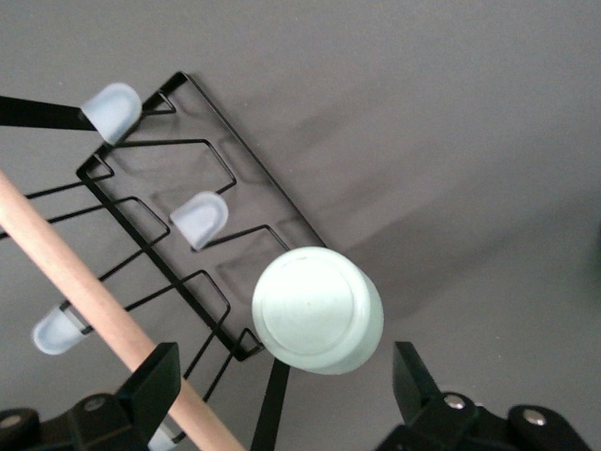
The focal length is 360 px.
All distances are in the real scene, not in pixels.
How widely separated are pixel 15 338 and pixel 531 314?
49.5 cm

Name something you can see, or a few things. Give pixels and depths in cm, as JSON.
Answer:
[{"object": "rod", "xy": [84, 282], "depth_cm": 15.2}, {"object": "green cup", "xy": [317, 310], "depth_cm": 16.2}]

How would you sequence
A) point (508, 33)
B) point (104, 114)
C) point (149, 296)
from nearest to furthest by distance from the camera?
point (104, 114) → point (508, 33) → point (149, 296)

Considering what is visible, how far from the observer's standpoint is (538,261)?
0.32m

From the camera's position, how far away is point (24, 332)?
0.35 metres

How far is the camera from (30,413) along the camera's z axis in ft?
0.34

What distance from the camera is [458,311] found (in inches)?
13.02

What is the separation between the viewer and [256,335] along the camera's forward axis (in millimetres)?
343

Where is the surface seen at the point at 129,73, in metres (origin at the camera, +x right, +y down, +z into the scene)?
(-0.146, -0.129, 0.303)

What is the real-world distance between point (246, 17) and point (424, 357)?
337 millimetres

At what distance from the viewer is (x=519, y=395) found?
1.131 feet

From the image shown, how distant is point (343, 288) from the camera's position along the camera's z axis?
0.16 m

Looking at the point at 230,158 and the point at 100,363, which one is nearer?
the point at 230,158

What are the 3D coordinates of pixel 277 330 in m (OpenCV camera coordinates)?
(-0.012, 0.047, 0.165)

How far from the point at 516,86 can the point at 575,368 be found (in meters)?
0.26

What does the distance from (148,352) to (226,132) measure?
0.667 ft

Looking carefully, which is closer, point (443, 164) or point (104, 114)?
point (104, 114)

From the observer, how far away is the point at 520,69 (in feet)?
0.94
